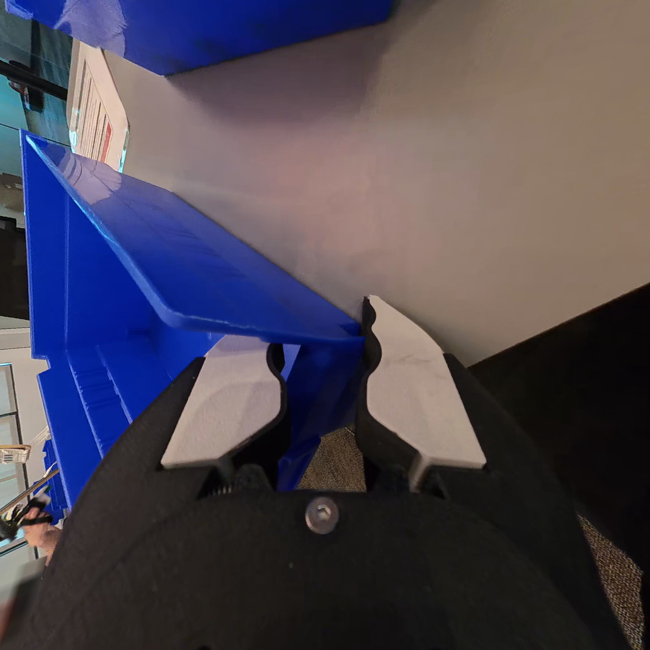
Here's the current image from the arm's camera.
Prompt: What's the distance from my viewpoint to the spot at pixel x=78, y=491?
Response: The spot at pixel x=78, y=491 lies at roughly 197 mm from the camera.

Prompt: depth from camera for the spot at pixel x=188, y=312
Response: The scene depth at the spot at pixel x=188, y=312 is 68 mm.

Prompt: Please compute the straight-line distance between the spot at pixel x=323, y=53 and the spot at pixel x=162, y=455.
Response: distance from the spot at pixel x=323, y=53 to the spot at pixel x=162, y=455 is roughly 204 mm

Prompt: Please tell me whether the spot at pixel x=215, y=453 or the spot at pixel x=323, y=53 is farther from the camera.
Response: Depth comparison of the spot at pixel x=215, y=453 and the spot at pixel x=323, y=53: the farther is the spot at pixel x=323, y=53.

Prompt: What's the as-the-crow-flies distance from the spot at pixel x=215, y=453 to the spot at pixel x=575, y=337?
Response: The spot at pixel x=215, y=453 and the spot at pixel x=575, y=337 are 126 mm apart.

